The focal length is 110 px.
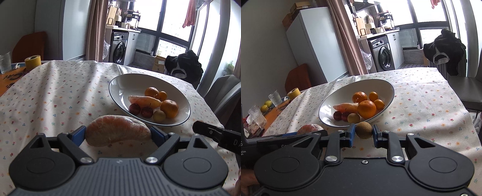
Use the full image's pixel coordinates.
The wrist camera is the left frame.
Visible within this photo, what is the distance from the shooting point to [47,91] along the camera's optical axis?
0.783 feet

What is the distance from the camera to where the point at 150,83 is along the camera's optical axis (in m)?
0.33

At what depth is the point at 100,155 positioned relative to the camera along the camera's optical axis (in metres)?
0.16

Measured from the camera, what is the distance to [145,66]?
2.64 m

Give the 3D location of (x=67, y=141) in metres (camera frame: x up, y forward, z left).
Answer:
(-0.032, 0.079, 0.041)

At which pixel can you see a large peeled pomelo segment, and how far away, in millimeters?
[117,130], 125 millimeters

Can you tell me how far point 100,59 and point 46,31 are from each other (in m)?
0.72

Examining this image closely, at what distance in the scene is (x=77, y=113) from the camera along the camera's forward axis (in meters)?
0.21

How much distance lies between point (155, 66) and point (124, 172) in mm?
2471

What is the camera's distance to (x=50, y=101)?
8.86 inches

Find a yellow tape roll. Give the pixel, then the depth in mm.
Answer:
(32, 61), 344 mm

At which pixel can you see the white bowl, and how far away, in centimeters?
(120, 84), 29.0 centimeters

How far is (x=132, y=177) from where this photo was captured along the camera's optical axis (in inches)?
1.80

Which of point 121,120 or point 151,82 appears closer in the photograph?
point 121,120

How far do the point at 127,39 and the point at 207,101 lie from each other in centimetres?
168.9

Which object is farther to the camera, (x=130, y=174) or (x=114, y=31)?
(x=114, y=31)

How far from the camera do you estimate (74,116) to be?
0.21 meters

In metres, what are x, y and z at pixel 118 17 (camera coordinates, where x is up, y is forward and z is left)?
(1.534, 1.651, 0.006)

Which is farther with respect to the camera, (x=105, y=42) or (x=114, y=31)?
(x=114, y=31)

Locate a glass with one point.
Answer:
(5, 61)

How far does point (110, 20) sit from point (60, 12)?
95.1cm
